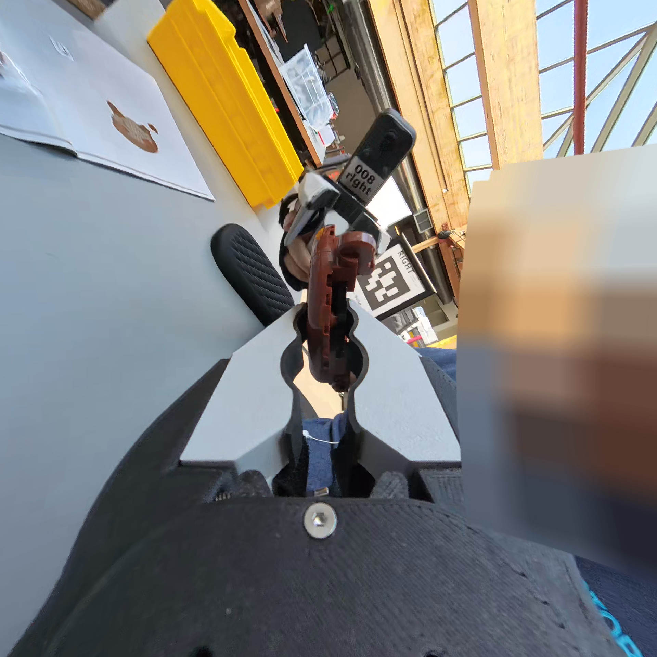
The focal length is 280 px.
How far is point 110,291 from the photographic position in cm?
21.1

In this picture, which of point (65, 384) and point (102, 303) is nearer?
point (65, 384)

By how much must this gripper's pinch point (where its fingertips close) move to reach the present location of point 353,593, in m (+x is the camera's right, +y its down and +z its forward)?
(0.004, 0.055, -0.111)

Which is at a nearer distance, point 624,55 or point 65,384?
point 65,384

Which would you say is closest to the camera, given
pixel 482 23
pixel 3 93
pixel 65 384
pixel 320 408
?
pixel 65 384

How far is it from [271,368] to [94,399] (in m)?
0.157

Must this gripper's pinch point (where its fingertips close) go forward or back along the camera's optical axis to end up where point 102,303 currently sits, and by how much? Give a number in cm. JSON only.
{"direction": "forward", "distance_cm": 4.9}

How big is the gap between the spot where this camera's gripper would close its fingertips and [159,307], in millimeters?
179

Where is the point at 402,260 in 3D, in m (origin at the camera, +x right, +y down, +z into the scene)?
(0.259, -0.239, 0.970)

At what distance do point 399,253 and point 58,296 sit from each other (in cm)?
93.7

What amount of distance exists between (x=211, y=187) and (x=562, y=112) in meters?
6.919

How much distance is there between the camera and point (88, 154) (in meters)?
0.239

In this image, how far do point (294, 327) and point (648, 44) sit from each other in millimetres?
7733

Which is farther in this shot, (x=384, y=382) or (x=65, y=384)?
(x=65, y=384)

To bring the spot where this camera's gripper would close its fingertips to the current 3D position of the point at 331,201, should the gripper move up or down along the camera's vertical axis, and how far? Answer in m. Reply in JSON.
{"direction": "up", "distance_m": 0.093}

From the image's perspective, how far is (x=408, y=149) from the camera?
0.271 meters

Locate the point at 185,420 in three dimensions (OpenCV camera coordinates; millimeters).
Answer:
(-38, 25, 73)

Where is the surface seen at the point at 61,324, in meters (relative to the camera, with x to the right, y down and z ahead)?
(-0.168, -0.002, 0.173)

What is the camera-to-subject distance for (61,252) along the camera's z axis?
190mm

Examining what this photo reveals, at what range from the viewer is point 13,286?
0.159 metres

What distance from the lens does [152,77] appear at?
0.383 meters

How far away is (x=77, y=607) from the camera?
43mm

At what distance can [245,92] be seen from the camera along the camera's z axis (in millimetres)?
438

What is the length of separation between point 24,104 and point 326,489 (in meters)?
0.408

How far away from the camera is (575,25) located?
123.80 inches

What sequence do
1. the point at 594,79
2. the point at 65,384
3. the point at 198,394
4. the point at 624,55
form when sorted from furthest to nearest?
the point at 594,79
the point at 624,55
the point at 65,384
the point at 198,394

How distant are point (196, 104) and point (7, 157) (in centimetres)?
37.5
